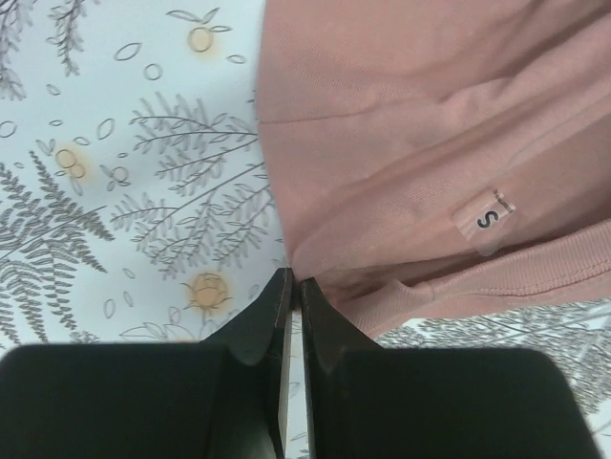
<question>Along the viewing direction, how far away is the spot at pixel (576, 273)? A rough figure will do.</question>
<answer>5 in.</answer>
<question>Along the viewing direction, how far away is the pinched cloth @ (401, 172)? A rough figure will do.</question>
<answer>5 in.</answer>
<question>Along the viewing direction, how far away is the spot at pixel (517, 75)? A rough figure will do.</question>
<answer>5 in.</answer>
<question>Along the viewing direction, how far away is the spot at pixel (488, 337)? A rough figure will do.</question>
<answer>7 in.</answer>
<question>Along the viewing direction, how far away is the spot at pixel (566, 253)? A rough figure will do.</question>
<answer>5 in.</answer>
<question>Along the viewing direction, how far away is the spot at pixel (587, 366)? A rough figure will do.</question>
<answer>7 in.</answer>
